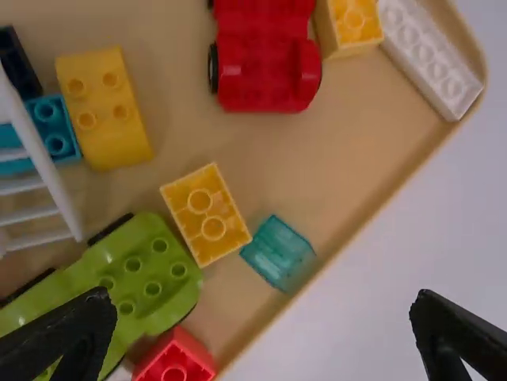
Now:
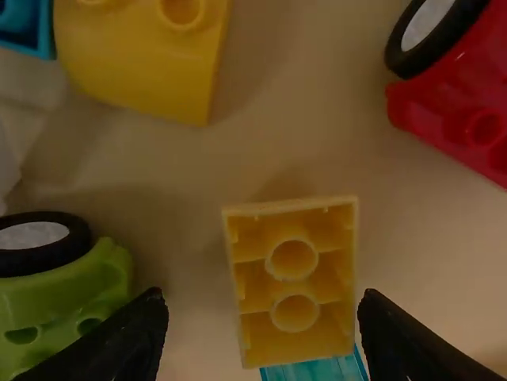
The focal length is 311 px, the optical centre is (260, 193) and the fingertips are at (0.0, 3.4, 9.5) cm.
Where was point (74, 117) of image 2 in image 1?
[96, 184]
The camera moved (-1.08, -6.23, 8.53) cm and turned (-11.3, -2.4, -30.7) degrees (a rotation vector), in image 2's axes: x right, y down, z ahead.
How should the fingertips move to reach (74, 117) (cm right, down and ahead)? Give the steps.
In image 1: (96, 184)
Lens distortion: small
Corrected for the turn = (96, 184) rotated by (11.3, 2.4, 30.7) degrees = (148, 42)
Shift in y = 42 - 117 = -75 px
Pixels from centre = 42 - 193 = -151 px
Depth = (focal length * move down - pixels from centre * move ahead) / shift = (311 * (-6.23) - (-151) * 8.53) / (-75) = (-1937.53 - (-1288.03)) / (-75) = -649.5 / (-75) = 8.7 cm
Right of the camera = (x - centre x) * depth / focal length = (74 - 260) * 8.7 / 311 = -5.2 cm
Down from the camera = (y - centre y) * depth / focal length = (117 - 193) * 8.7 / 311 = -2.1 cm
From the fingertips = (right, down, depth) - fingertips = (-5.2, -2.1, 8.7) - (0.0, 3.4, 9.5) = (-5.2, -5.5, -0.8) cm
Between the fingers? no
